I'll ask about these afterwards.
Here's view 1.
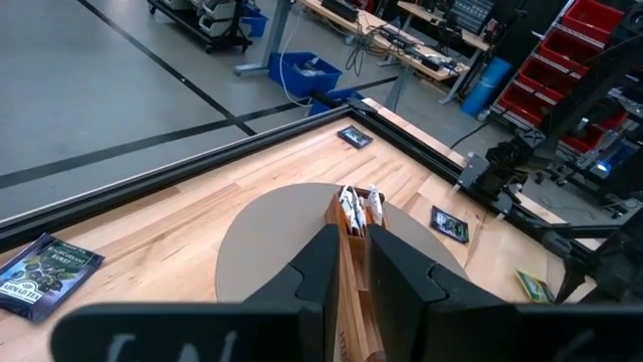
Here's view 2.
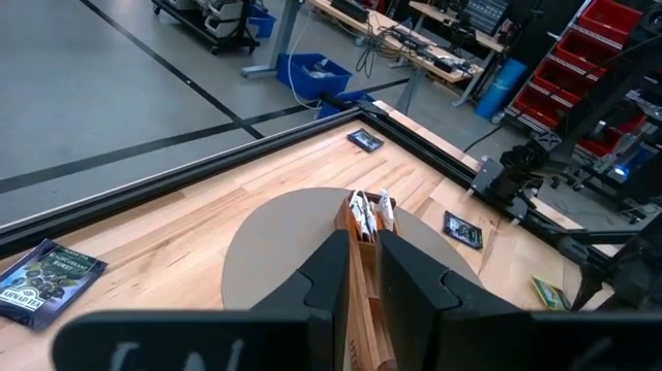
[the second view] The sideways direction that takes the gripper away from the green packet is right.
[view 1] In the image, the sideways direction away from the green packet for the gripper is right.
